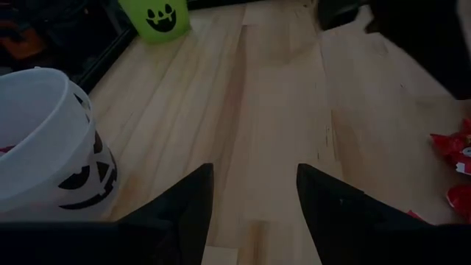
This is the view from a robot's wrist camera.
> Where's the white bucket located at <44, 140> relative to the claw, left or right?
Left.
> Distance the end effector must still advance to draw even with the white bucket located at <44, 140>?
61 mm.
